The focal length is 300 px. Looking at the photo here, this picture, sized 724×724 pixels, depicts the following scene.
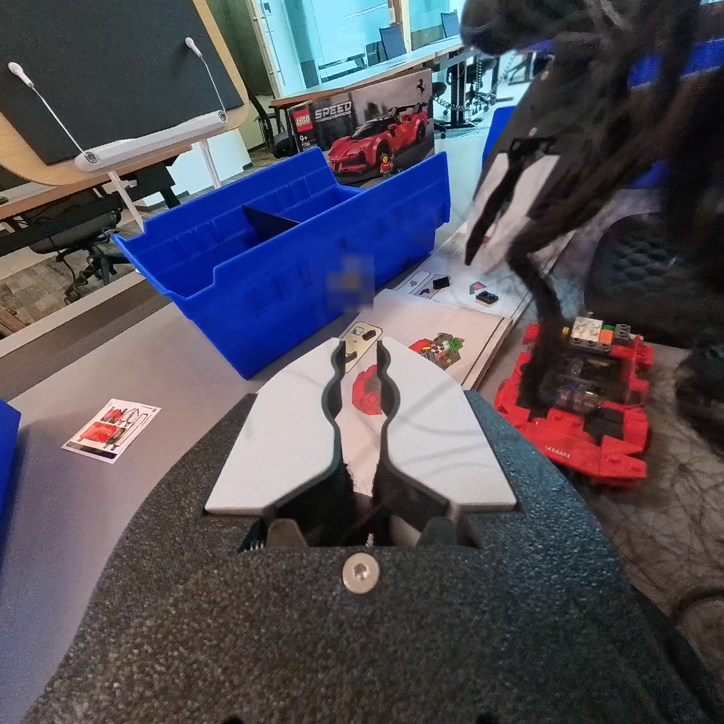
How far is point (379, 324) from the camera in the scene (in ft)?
0.930

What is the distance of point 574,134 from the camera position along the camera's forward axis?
20.5cm

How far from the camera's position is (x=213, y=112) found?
17.75 inches

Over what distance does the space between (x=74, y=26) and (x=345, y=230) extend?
16.64 inches

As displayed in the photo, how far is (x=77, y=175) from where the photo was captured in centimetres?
36.7

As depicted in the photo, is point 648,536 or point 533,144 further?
point 533,144

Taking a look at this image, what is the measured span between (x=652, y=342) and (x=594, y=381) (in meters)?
0.062

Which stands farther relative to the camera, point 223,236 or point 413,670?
point 223,236

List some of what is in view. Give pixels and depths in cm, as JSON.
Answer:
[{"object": "half-built red car", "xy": [575, 407], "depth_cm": 16.0}, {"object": "blue bin", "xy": [298, 255], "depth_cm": 24.1}, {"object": "open manual", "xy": [438, 324], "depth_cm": 26.5}, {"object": "small sticker sheet", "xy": [111, 431], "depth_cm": 26.1}]

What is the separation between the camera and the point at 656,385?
0.192 meters

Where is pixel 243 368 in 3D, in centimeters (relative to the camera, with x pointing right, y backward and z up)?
(-10.3, -26.4, -0.6)

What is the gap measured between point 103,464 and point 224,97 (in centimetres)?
53.0

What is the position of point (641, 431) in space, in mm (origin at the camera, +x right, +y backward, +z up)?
(134, -146, -33)

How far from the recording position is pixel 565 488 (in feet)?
0.217

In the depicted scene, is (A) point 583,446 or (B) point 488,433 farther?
(A) point 583,446

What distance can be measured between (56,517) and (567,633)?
11.89 inches

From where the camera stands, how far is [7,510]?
224 millimetres

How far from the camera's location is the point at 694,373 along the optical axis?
19.0 centimetres
